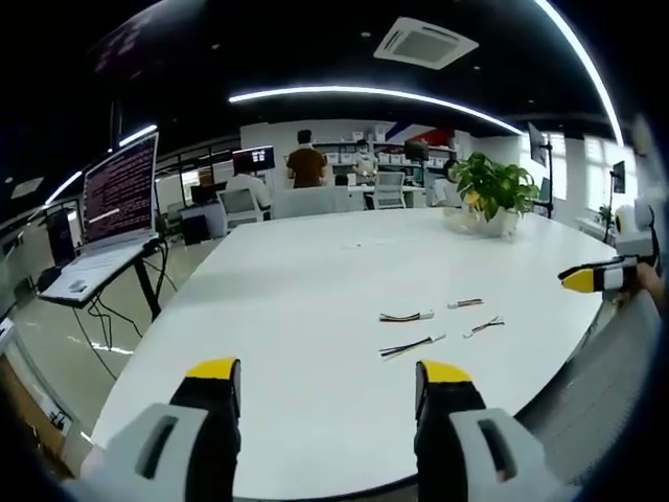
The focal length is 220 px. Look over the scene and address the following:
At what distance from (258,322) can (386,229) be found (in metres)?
0.635

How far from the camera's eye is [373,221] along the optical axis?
3.220 ft

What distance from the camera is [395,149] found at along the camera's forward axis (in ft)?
16.283

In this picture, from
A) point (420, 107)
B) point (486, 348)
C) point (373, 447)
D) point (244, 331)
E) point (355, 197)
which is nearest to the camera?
point (373, 447)

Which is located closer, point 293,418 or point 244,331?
point 293,418

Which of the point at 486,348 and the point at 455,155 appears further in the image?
the point at 455,155

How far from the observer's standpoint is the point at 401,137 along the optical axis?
5003 millimetres

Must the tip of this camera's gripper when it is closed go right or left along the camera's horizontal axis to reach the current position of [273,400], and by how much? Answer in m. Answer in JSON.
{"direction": "left", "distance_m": 0.062}

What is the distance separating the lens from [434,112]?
4.365m

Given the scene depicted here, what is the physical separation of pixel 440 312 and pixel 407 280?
12.4cm

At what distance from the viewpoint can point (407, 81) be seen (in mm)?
2863

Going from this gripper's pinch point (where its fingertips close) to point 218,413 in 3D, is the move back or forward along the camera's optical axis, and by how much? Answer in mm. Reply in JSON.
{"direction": "back", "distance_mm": 66}

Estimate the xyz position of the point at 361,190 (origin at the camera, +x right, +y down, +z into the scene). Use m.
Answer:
(0.419, -0.970, 2.915)

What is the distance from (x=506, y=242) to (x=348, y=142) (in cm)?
506.0

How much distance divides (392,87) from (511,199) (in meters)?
4.007

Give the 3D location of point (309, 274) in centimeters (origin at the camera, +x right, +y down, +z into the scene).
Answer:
(-4.8, 3.0, 50.5)

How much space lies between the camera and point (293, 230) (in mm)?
919

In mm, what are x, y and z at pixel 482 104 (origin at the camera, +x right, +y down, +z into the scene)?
(3370, -3490, 3043)

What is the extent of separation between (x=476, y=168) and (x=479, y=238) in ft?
0.875

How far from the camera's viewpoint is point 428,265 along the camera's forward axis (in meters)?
0.508

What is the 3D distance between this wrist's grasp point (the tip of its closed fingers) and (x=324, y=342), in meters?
0.184

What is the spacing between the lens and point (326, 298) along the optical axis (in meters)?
0.405

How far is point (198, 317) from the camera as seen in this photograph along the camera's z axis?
358mm

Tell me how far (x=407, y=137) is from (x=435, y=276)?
5960 millimetres

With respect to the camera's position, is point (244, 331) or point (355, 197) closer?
point (244, 331)

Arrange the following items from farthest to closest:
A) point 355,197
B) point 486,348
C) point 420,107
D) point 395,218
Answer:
point 420,107 → point 355,197 → point 395,218 → point 486,348

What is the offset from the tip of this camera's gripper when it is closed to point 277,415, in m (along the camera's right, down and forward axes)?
(-0.054, 0.113, 0.063)
